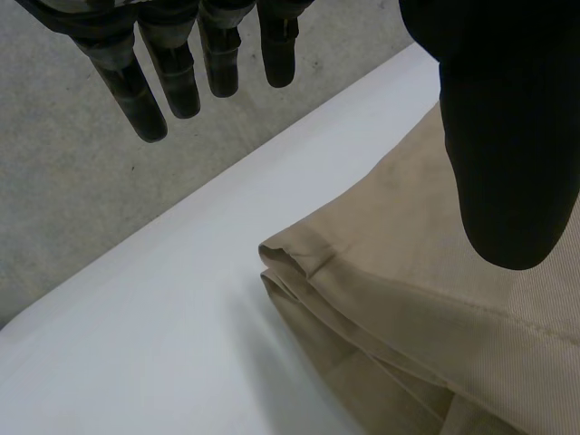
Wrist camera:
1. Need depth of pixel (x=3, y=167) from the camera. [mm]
576
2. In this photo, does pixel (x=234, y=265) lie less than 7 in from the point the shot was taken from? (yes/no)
No
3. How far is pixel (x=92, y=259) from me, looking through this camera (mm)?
663
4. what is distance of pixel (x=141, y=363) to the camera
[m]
0.309
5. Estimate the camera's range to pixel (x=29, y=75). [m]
0.559
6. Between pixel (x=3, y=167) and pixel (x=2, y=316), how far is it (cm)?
26.9
